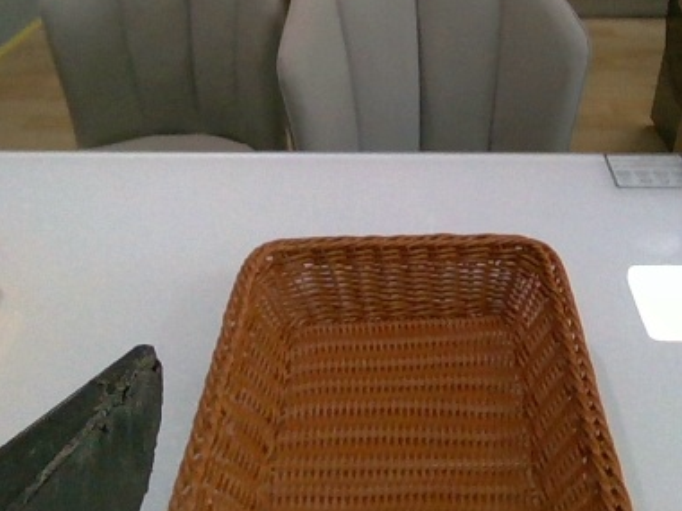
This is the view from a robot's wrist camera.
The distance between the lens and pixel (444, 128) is 1.125 metres.
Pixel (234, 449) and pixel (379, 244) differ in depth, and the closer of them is pixel (234, 449).
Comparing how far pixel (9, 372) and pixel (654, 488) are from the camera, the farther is pixel (9, 372).
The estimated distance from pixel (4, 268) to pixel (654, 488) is 0.581 metres.
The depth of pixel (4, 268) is 0.689 metres.
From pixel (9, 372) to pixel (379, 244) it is 0.304 metres.
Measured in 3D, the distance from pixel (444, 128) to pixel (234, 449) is 0.783 metres.
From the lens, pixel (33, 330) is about 0.618 metres away.
